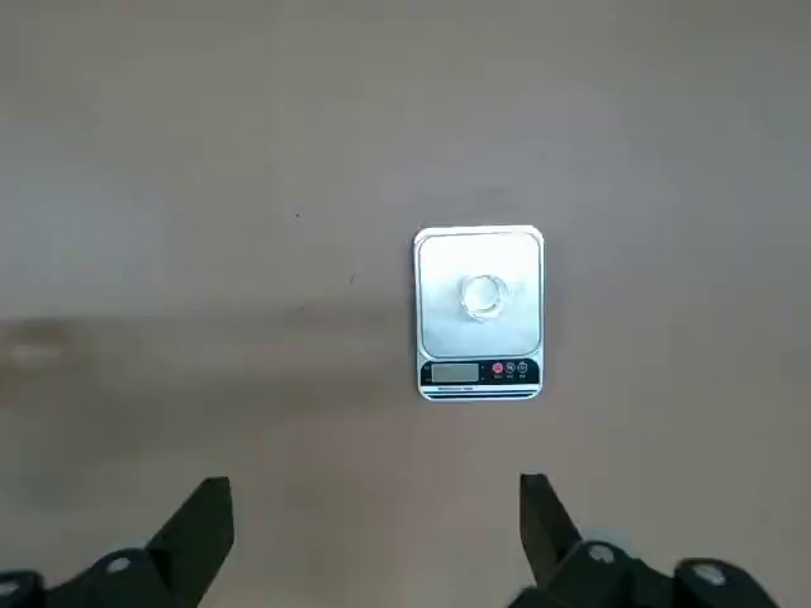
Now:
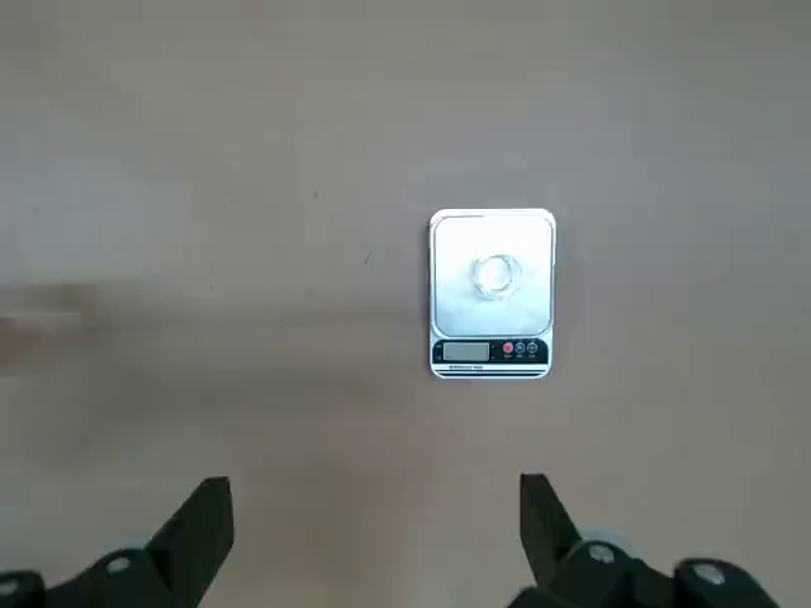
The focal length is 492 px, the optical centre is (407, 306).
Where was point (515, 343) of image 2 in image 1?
[504, 364]
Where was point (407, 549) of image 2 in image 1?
[399, 576]
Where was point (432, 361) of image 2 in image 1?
[421, 383]
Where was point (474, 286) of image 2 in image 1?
[461, 307]
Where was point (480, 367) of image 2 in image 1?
[470, 389]
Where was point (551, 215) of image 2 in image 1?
[539, 232]
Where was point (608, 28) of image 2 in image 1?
[592, 40]
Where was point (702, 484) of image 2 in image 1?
[702, 503]
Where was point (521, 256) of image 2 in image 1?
[508, 276]
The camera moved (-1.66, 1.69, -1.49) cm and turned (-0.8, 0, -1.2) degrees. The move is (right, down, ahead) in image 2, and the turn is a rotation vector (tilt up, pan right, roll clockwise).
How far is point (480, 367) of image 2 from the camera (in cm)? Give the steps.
In image 1: (470, 389)
Lens distortion: small
Corrected for the turn = (470, 389) rotated by (0.8, 0, 1.2) degrees = (468, 383)
Parallax in y = 383 - 367 = 16 px
Pixels from centre = 383 - 306 = 77 px
Depth = (focal length * move down - pixels from centre * move ahead) / parallax = (492 * 1.69 - 77 * (-1.49)) / 16 = (831.48 - (-114.73)) / 16 = 946.21 / 16 = 59.1 cm
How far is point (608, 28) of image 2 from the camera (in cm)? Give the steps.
In image 1: (592, 40)
Lens distortion: small
Corrected for the turn = (592, 40) rotated by (0.8, 0, 1.2) degrees = (599, 35)
Parallax in x = 599 - 608 = -9 px, too small to triangulate
Depth by eye: about 56.0 cm
